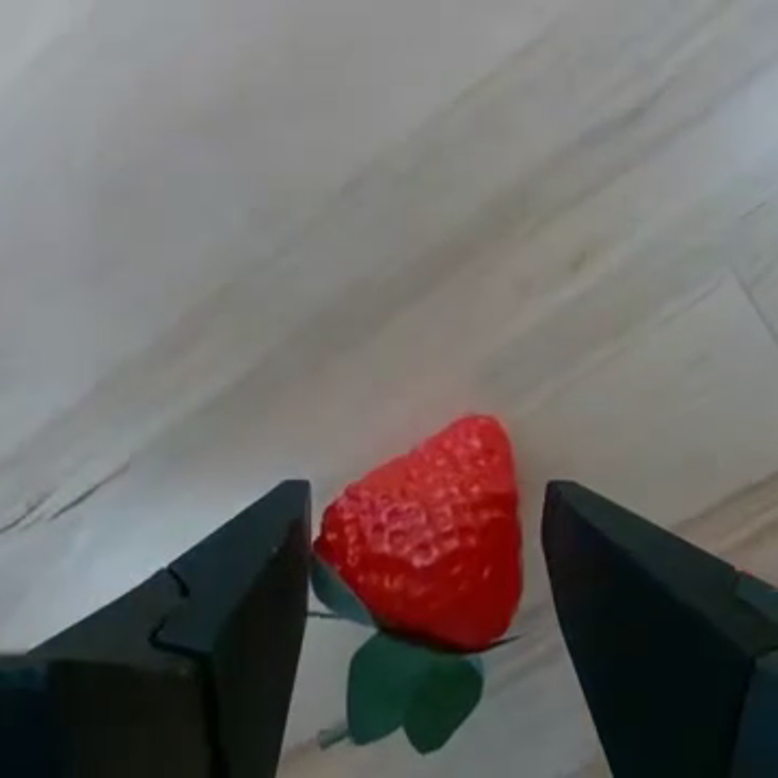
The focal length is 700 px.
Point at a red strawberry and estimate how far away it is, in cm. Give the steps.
Position in the image: (418, 541)
Edges: (391, 463), (504, 633)
Apparent size = sqrt((504 - 391)**2 + (633 - 463)**2) = 204 px
True size ~ 2.9 cm
Depth = focal length * true size / apparent size = 700 * 2.9 / 204 = 10.0 cm
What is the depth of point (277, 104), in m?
0.108
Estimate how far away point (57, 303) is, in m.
0.120
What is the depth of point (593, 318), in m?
0.111
